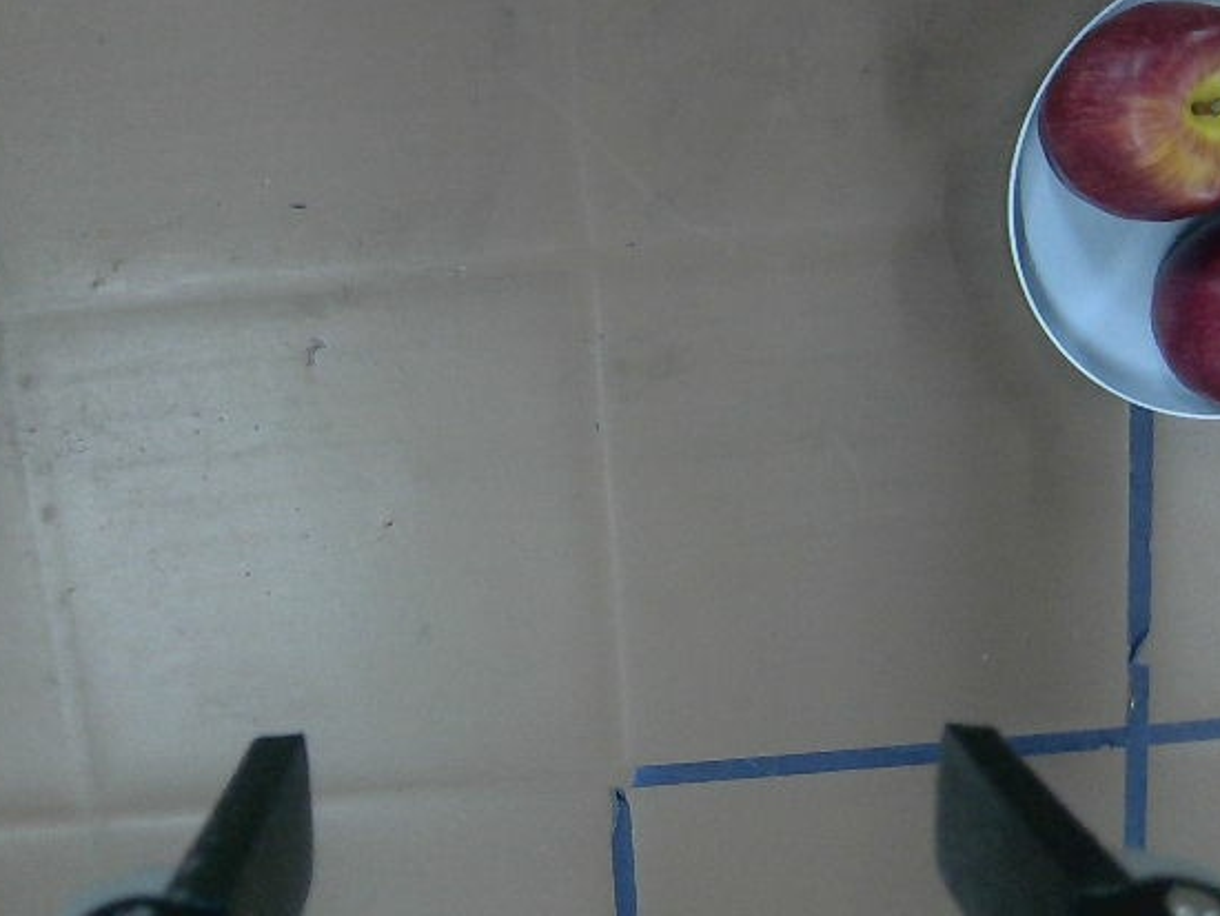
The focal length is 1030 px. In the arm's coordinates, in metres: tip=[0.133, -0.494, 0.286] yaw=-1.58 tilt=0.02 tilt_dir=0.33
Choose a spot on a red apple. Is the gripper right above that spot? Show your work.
Red apple: at (1145, 100)
Going straight down, the gripper lands at: (575, 455)
Offset right in the picture ≈ 0.199 m
Offset up in the picture ≈ 0.134 m
Picture right, in the arm's axes = (cos(yaw), sin(yaw)) = (cos(-1.58), sin(-1.58)) = (-0.009, -1.000)
Picture up, in the arm's axes = (-sin(yaw), cos(yaw)) = (1.000, -0.009)
Move = offset right × picture right + offset up × picture up = 0.199 × (-0.009, -1.000) + 0.134 × (1.000, -0.009) = (0.132, -0.200) m
Target = tip + move = (0.133, -0.494) + (0.132, -0.200) = (0.265, -0.694) m
Length of the move = √(0.132² + (-0.200)²) = 0.240 m
Lined up (within 0.02 m)? 0.240 ≥ 0.02, so no
